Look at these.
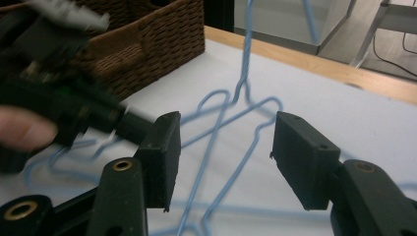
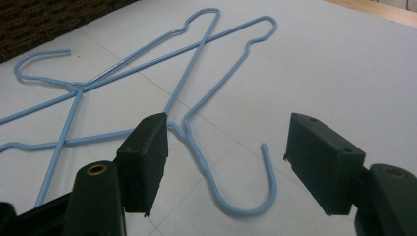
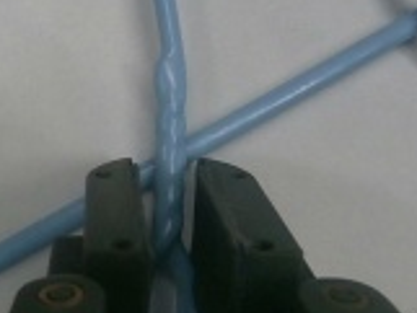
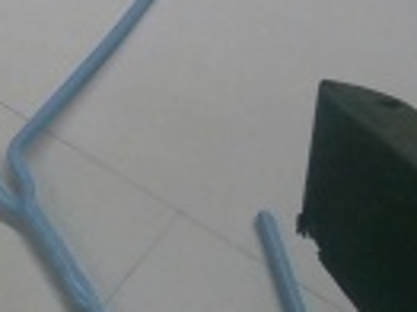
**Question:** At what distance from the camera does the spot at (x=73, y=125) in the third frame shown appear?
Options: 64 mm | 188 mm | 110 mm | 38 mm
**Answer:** 110 mm

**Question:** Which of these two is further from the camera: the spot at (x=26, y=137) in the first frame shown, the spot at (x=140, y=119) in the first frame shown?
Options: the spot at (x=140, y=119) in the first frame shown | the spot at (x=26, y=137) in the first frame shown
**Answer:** the spot at (x=140, y=119) in the first frame shown

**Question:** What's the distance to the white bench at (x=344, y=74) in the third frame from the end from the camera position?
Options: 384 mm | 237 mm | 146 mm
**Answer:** 237 mm

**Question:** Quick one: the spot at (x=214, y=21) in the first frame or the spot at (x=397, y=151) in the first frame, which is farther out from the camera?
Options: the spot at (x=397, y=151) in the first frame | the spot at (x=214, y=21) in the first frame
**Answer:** the spot at (x=214, y=21) in the first frame

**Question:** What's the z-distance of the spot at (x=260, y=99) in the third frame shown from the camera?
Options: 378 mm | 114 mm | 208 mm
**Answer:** 114 mm

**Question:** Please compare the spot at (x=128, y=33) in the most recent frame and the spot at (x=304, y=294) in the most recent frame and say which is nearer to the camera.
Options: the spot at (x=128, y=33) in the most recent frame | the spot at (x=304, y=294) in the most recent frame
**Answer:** the spot at (x=304, y=294) in the most recent frame

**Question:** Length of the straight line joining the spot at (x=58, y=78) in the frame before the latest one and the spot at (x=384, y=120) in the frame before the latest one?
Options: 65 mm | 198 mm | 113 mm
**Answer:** 65 mm

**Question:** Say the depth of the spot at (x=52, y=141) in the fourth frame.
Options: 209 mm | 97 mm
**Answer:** 209 mm

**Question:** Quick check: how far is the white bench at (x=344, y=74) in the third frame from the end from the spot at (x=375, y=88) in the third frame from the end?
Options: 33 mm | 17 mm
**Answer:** 33 mm

